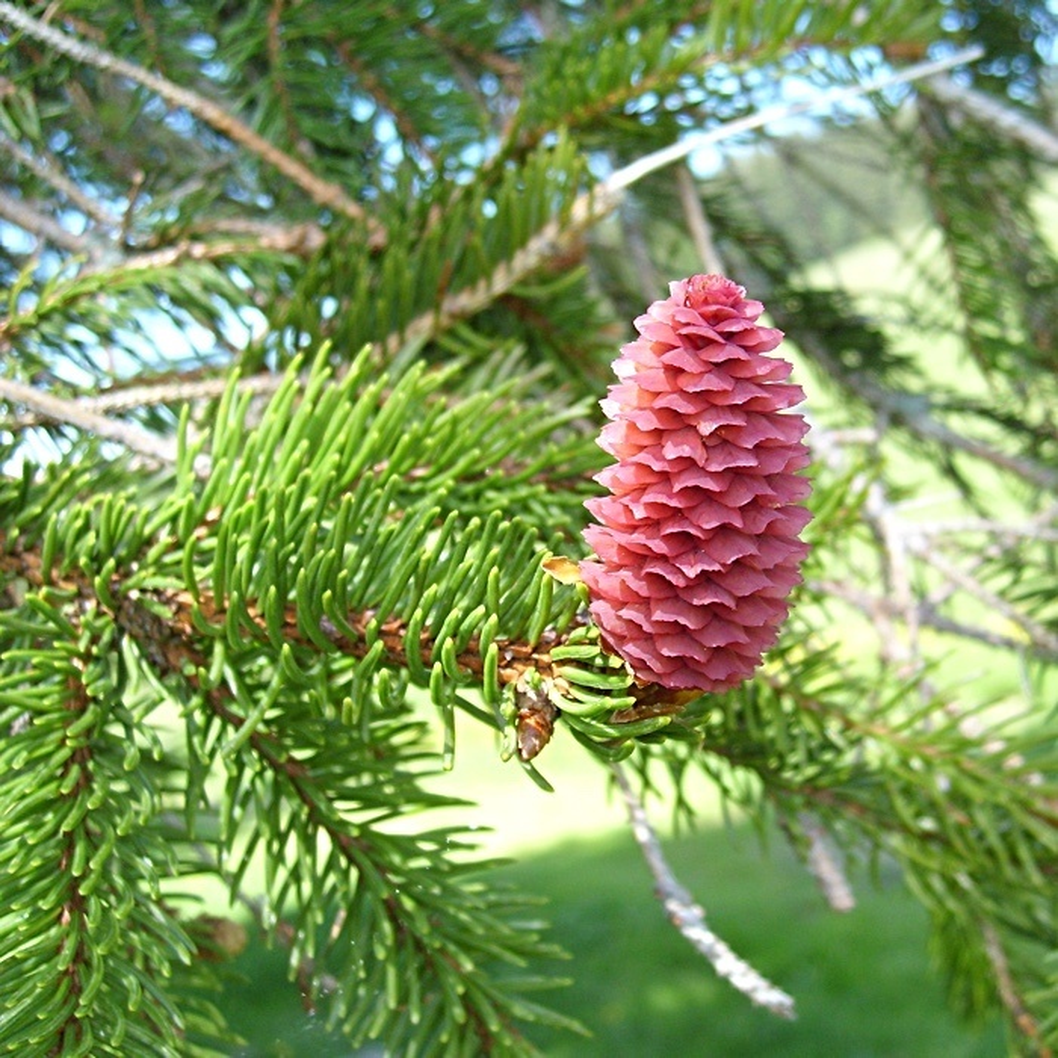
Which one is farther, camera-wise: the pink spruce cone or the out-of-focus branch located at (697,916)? The out-of-focus branch.
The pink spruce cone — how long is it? About 48 mm.
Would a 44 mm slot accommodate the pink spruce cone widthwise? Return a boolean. True
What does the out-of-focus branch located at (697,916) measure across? About 4 mm.
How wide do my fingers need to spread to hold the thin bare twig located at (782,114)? About 3 mm.
